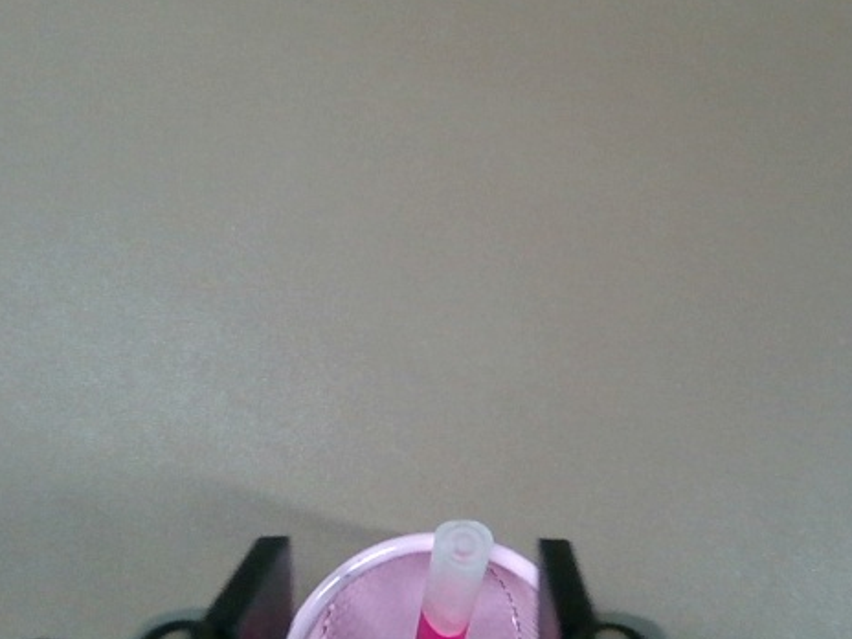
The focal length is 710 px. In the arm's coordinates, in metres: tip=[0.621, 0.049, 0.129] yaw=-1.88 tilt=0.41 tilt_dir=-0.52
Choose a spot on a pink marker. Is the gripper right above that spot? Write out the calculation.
Pink marker: at (461, 548)
Going straight down, the gripper lands at: (405, 587)
Gap right in the picture ≈ 0.013 m
Gap up in the picture ≈ 0.012 m
Picture right, in the arm's axes = (cos(yaw), sin(yaw)) = (cos(-1.88), sin(-1.88)) = (-0.304, -0.953)
Picture up, in the arm's axes = (-sin(yaw), cos(yaw)) = (0.953, -0.304)
Move = gap right × picture right + gap up × picture up = 0.013 × (-0.304, -0.953) + 0.012 × (0.953, -0.304) = (0.007, -0.016) m
New position = tip + move = (0.621, 0.049) + (0.007, -0.016) = (0.628, 0.033) m
Distance to move = √(0.007² + (-0.016)²) = 0.017 m
Lined up (within 0.02 m)? 0.017 < 0.02, so yes
